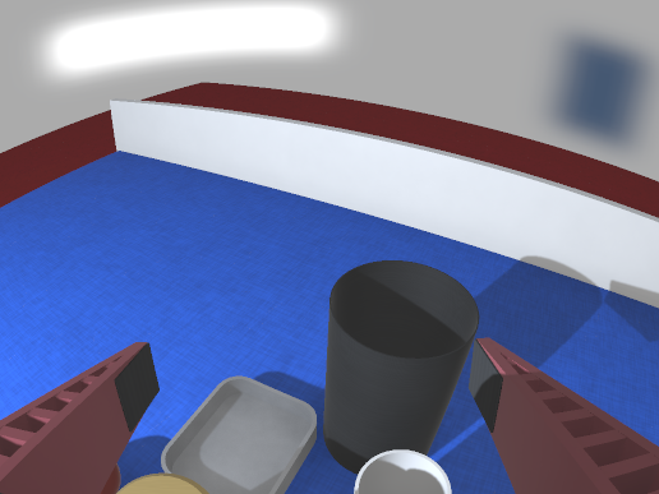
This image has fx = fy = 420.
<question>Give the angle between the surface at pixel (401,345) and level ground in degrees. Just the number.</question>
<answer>90</answer>
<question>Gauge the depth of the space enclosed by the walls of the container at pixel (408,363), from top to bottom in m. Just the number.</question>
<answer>0.155</answer>
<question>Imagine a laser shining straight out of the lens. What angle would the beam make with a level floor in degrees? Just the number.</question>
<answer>33</answer>
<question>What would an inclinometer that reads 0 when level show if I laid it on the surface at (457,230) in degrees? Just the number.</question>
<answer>90</answer>
